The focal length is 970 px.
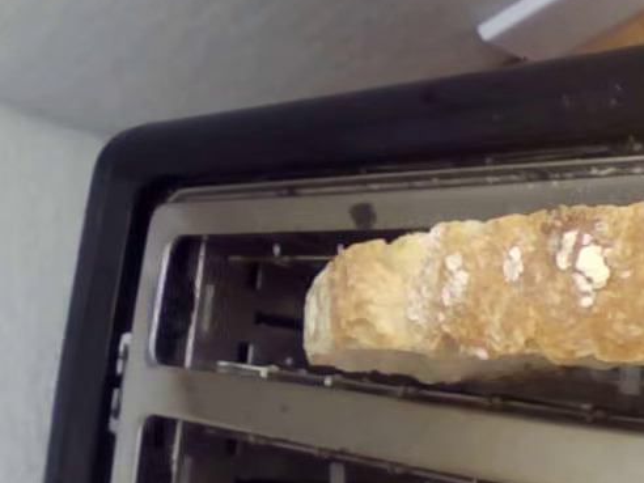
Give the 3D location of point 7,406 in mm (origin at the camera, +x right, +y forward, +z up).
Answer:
(-159, 475, -84)

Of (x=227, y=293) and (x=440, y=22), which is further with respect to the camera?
(x=440, y=22)

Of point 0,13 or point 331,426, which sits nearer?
point 331,426

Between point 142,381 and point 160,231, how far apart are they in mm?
64

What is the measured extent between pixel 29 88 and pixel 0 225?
0.280ft

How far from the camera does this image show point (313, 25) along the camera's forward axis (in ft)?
1.760

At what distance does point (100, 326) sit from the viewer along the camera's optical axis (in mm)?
413

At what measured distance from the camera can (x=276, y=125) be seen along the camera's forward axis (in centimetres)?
36.7

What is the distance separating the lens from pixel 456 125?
0.315 m

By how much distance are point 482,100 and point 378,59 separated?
273 millimetres

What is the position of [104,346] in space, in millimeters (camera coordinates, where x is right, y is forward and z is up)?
(-93, 408, -45)

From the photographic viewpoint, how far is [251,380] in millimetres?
360

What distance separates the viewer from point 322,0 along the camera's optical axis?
1.703ft

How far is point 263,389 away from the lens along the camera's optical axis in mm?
353

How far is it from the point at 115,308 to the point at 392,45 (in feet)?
0.791

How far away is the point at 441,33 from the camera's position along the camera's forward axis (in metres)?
0.562

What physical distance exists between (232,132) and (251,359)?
94 mm

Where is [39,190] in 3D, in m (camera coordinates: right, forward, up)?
(-0.163, 0.548, 0.031)

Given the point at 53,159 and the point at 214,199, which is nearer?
the point at 214,199

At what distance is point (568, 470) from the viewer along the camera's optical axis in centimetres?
27.0

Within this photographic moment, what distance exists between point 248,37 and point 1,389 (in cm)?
23.2
